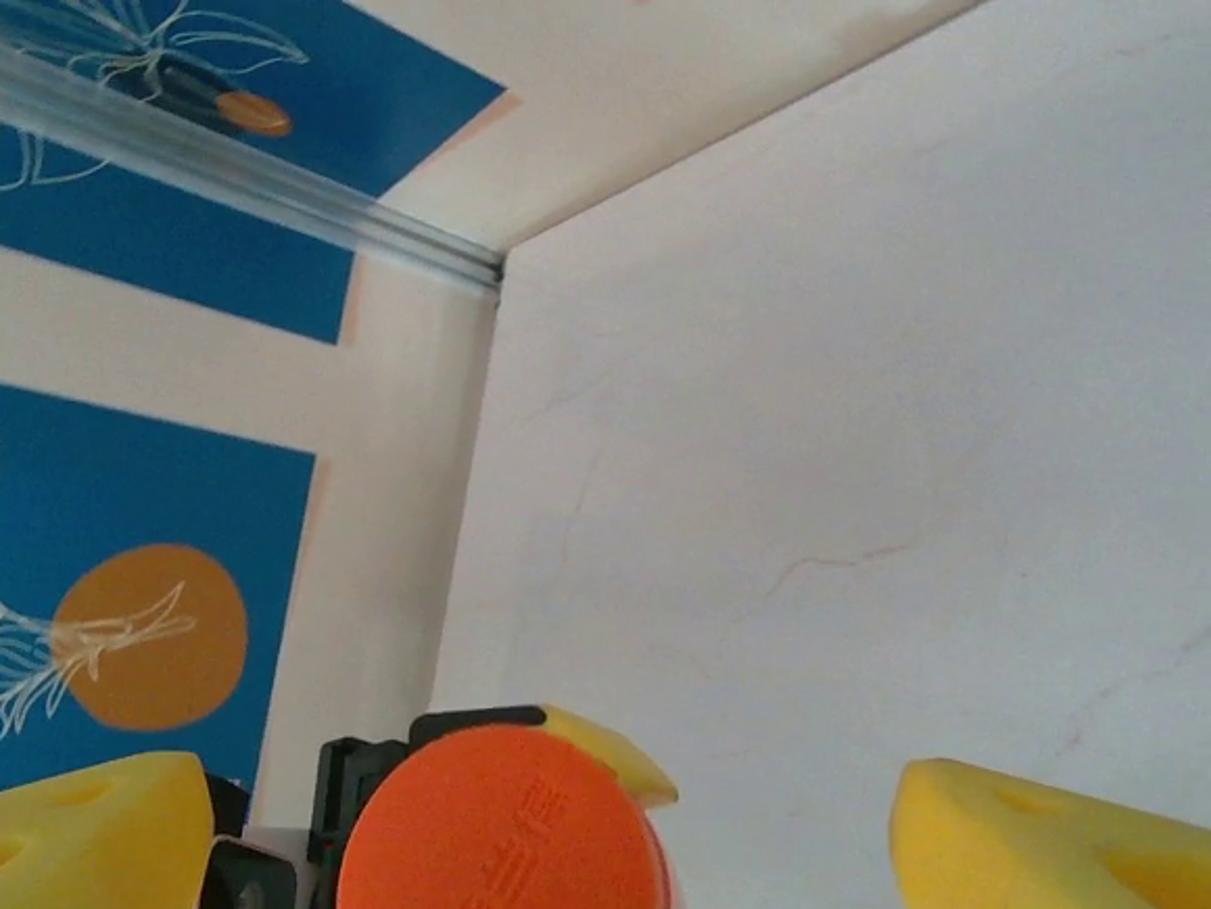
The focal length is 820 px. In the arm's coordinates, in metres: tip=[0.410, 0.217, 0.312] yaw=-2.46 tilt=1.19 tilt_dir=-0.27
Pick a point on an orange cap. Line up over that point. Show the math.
Orange cap: at (504, 874)
Spot straight below the gripper: right of the picture
Gap right in the picture ≈ -0.032 m
Gap up in the picture ≈ -0.010 m
Picture right, in the arm's axes = (cos(yaw), sin(yaw)) = (cos(-2.46), sin(-2.46)) = (-0.777, -0.630)
Picture up, in the arm's axes = (-sin(yaw), cos(yaw)) = (0.630, -0.777)
Move = gap right * picture right + gap up * picture up = -0.032 * (-0.777, -0.630) + (-0.010) * (0.630, -0.777) = (0.019, 0.028) m
Target = tip + move = (0.410, 0.217) + (0.019, 0.028) = (0.429, 0.245) m
Distance to move = sqrt(0.019^2 + 0.028^2) = 0.034 m
Lined up before moving (within 0.02 m)? 0.034 >= 0.02, so no
